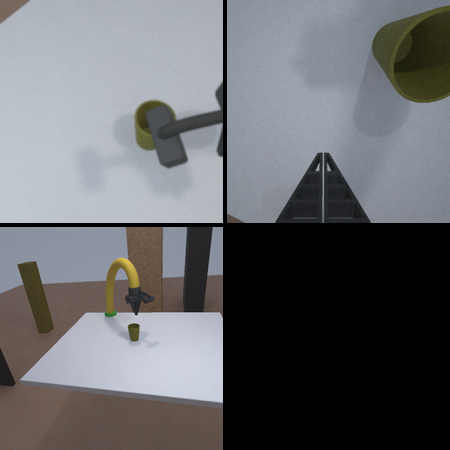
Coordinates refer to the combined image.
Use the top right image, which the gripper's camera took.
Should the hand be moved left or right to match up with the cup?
right
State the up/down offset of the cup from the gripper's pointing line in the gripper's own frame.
2.5in up
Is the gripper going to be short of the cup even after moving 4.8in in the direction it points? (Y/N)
N
